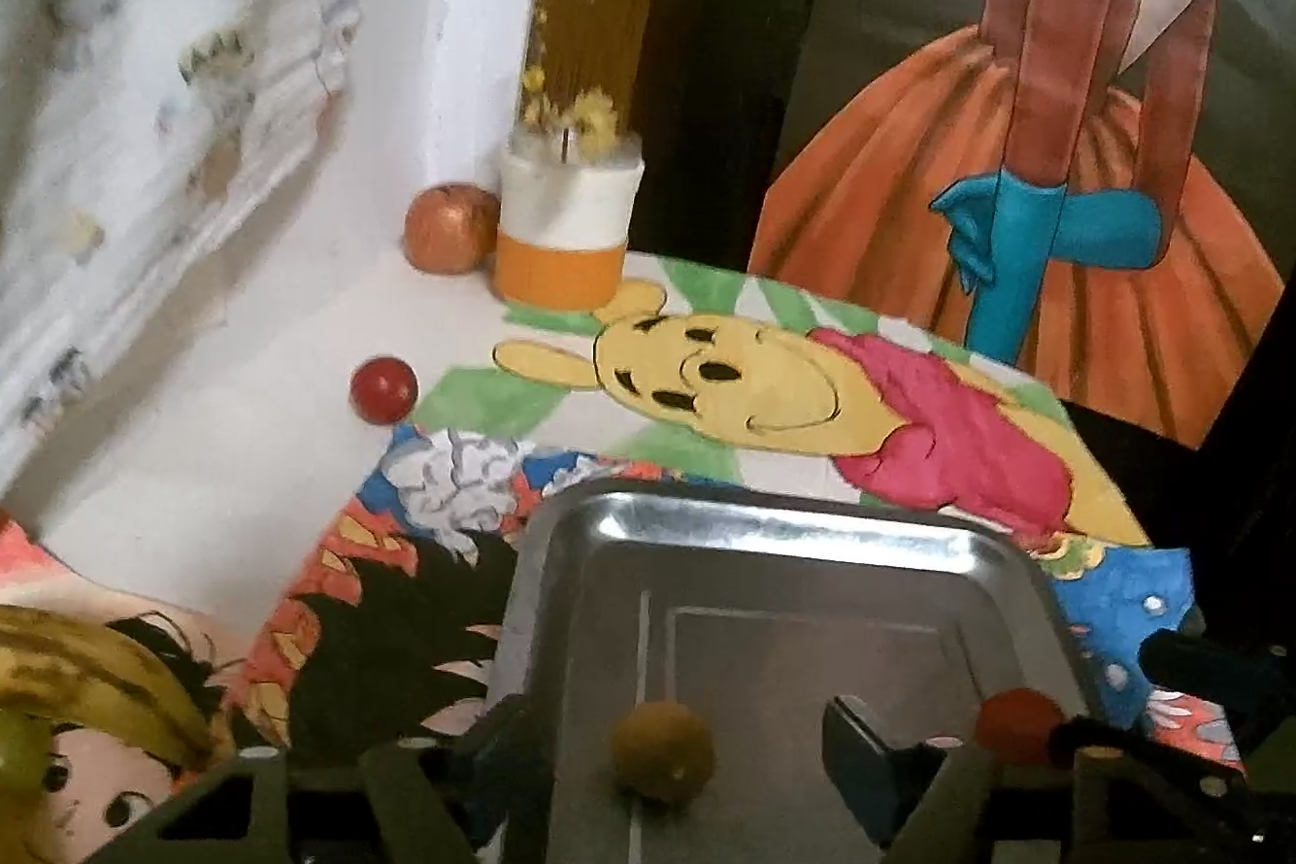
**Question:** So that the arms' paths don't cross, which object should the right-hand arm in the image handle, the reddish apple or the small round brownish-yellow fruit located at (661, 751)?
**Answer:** The small round brownish-yellow fruit.

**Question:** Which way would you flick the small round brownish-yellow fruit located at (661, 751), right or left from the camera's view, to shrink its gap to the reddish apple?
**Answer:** Left.

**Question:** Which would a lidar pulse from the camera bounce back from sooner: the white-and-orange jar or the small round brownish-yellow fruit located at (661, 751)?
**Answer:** The small round brownish-yellow fruit.

